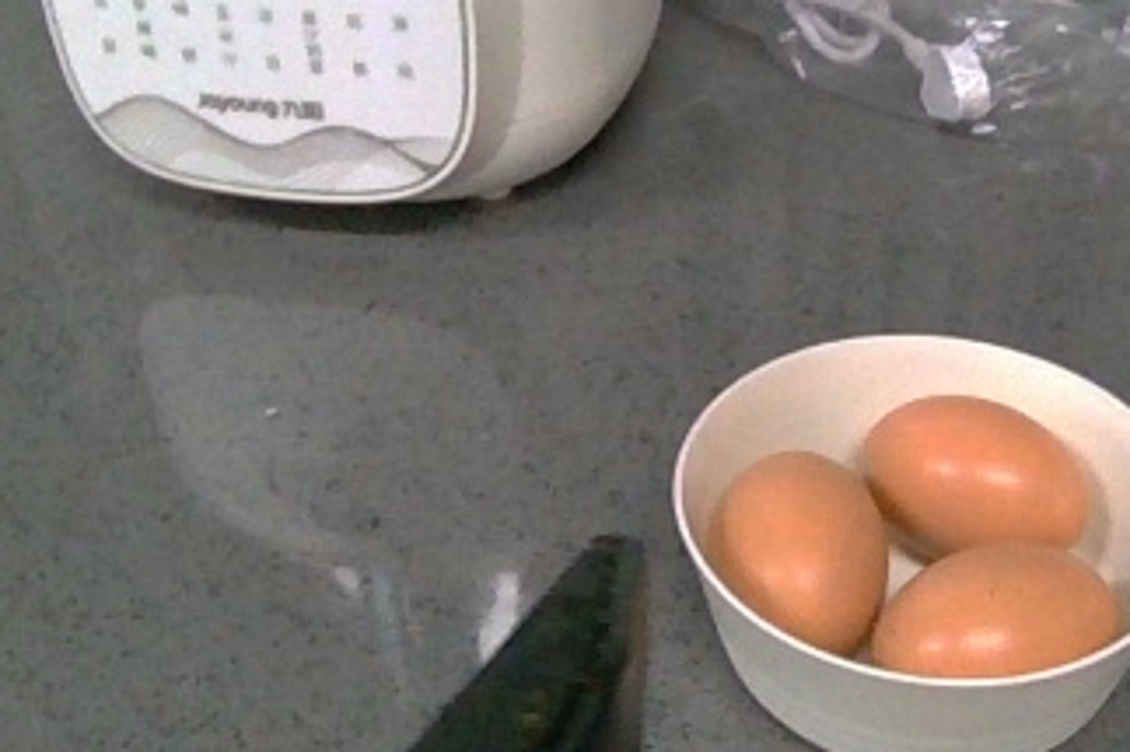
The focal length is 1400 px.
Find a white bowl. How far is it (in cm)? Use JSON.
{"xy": [816, 400], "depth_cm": 36.0}
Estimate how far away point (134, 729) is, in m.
0.314
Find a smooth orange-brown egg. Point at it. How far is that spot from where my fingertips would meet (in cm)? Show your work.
Where the fingertips would meet: pixel (872, 575), depth ≈ 10.0 cm
Smooth orange-brown egg: pixel (1005, 610), depth ≈ 29.0 cm
Ahead = object depth - fingertip depth = 29.0 - 10.0 = 19.0 cm
Right of the fingertips ≈ 4.3 cm
Down from the fingertips ≈ 5.0 cm
Total distance = sqrt(ahead^2 + right^2 + down^2) = sqrt(19.0^2 + 4.3^2 + 5.0^2) = 20.1 cm
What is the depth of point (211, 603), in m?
0.348
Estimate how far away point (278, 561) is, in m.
0.360
